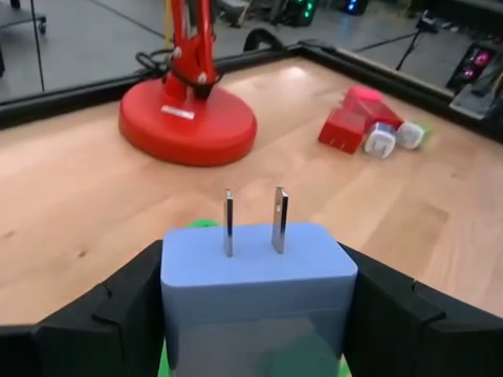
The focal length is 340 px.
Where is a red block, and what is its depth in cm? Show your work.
Position in the image: (341, 135)
Opposite edges: (325, 122), (363, 137)
Size in the image = √((363 - 325)² + (137 - 122)²) = 41 px
Physical size ≈ 4.5 cm
Distance from the camera = focal length × physical size / size in the image = 340 × 4.5 / 41 = 37.3 cm
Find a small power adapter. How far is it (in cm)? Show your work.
Position in the image: (257, 279)
Opposite edges: (161, 282), (353, 282)
Size in the image = 353 - 161 = 192 px
Physical size ≈ 4.5 cm
Distance from the camera = focal length × physical size / size in the image = 340 × 4.5 / 192 = 8.0 cm
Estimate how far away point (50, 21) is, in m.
3.002
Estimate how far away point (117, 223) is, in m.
0.245
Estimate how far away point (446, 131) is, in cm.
50.5
